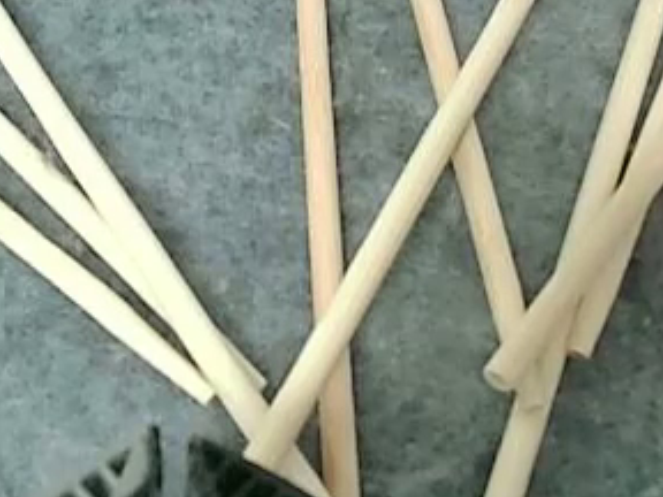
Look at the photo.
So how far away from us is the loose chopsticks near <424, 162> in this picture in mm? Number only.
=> 191
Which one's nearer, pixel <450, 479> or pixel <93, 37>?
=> pixel <450, 479>
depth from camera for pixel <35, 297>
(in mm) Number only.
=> 178
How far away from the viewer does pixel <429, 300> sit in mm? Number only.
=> 184
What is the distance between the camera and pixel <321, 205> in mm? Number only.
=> 188
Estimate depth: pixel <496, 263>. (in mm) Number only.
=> 185
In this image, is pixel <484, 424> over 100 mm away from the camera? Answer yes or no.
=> Yes
